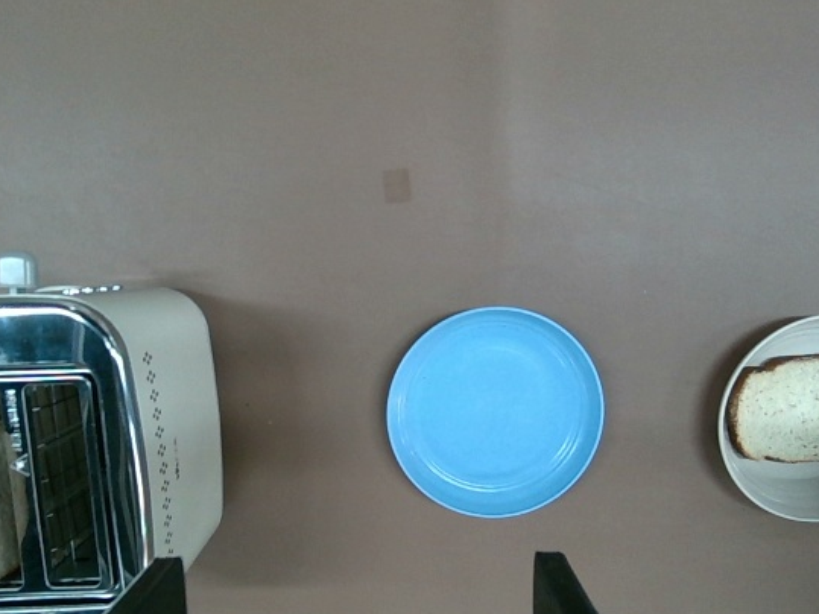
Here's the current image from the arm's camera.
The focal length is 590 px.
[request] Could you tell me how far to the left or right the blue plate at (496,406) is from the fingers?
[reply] 0.098 m to the right.
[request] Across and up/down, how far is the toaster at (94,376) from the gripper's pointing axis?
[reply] 0.184 m to the left, 0.025 m up.
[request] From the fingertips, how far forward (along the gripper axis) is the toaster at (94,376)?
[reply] 0.209 m.
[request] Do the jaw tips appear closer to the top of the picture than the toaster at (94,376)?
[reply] No.
